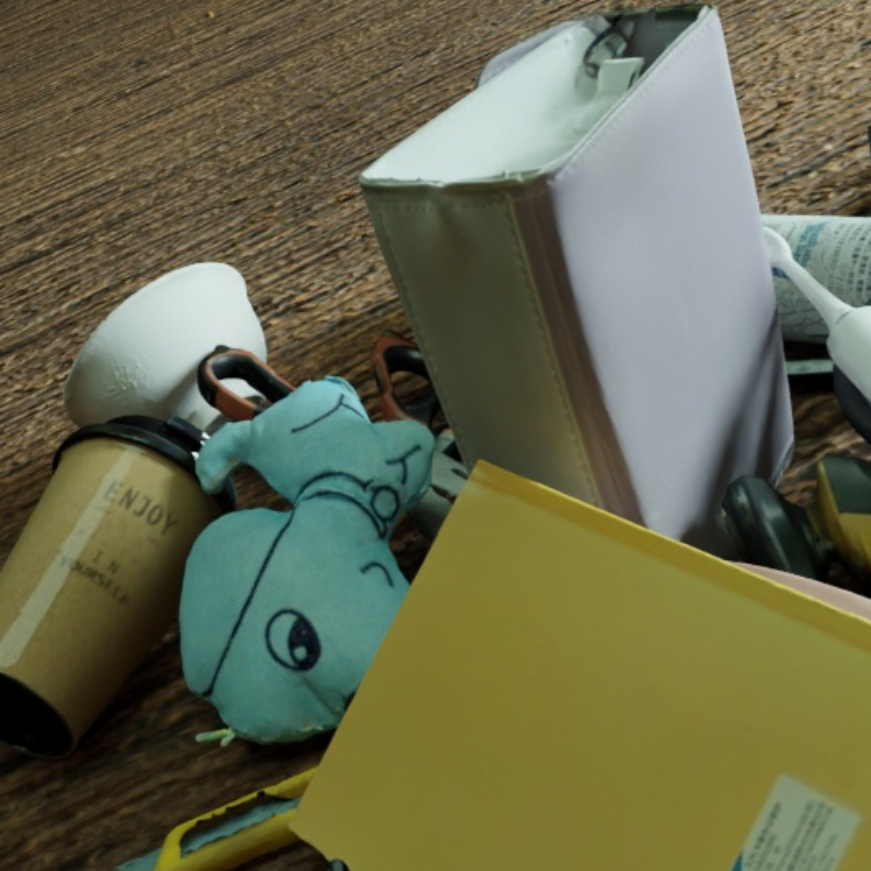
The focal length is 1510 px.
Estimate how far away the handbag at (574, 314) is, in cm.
56.3
